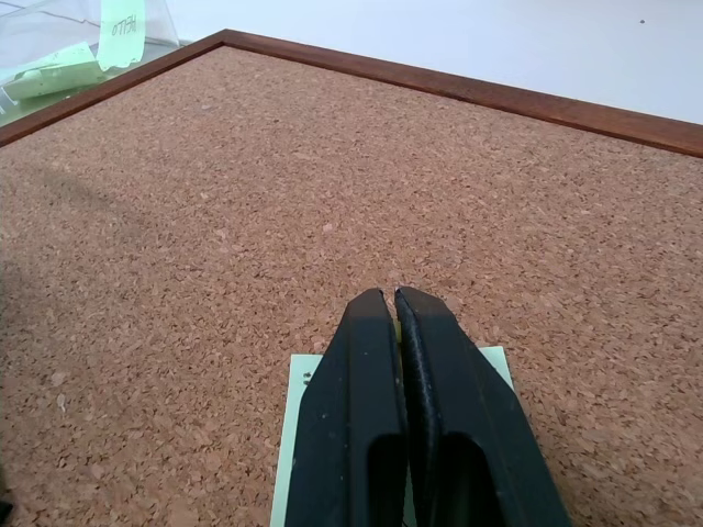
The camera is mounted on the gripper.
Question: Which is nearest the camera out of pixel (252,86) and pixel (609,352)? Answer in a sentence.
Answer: That would be pixel (609,352).

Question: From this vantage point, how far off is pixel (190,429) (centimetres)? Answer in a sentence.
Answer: It's 9.7 centimeters away.

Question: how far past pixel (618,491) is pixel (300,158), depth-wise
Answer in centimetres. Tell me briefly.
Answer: Estimated 8.9 centimeters.

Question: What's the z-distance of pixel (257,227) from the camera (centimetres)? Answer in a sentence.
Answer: I'd estimate 14.3 centimeters.

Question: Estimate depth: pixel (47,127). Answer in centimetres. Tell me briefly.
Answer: About 21.7 centimeters.

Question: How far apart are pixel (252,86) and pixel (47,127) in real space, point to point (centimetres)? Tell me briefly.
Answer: Around 10.6 centimeters, point to point.

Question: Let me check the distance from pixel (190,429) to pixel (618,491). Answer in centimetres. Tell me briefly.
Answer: Best guess: 8.8 centimeters.

